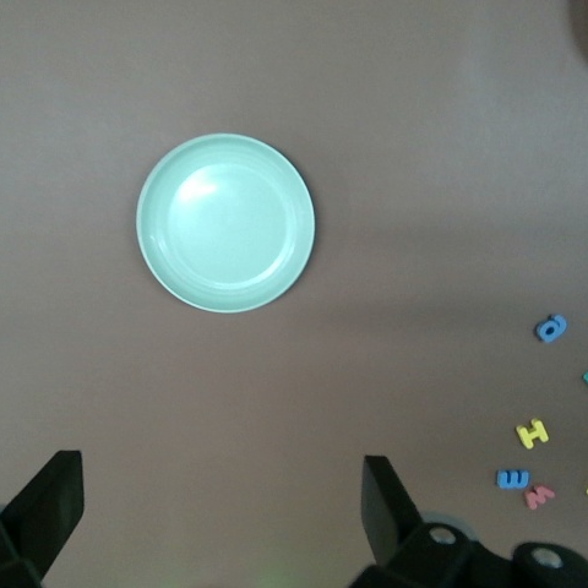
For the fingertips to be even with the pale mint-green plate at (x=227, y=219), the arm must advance 15.7 inches.
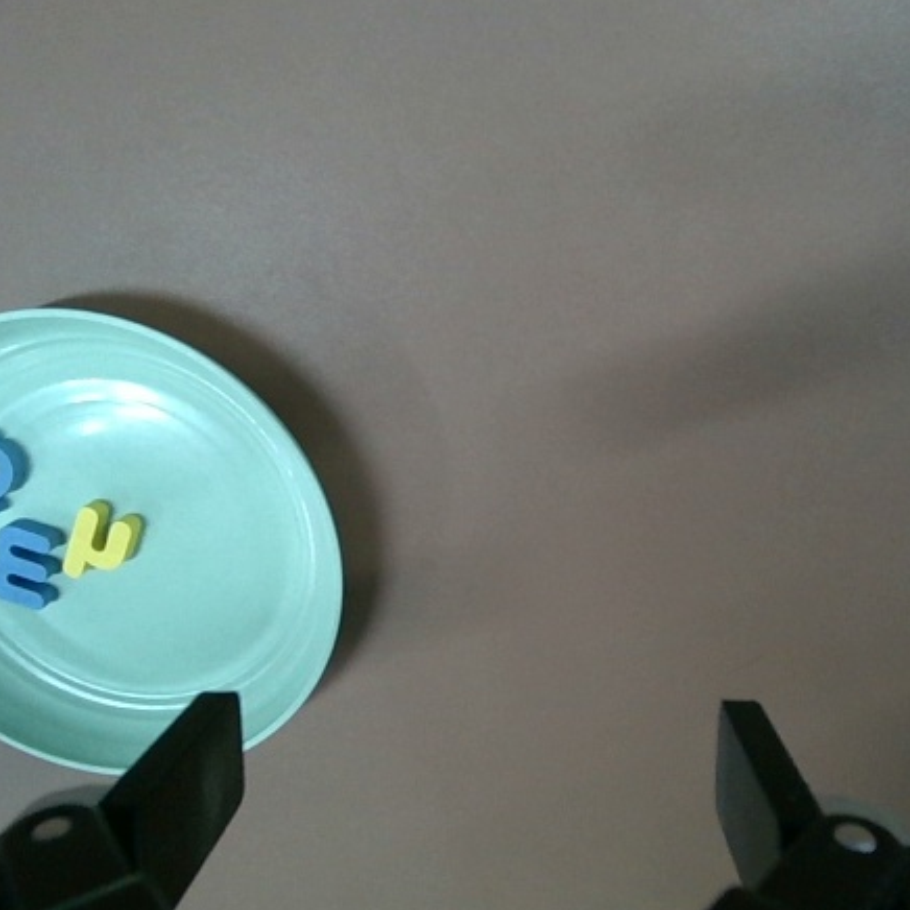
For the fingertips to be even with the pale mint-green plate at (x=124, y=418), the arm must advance 6.3 inches.
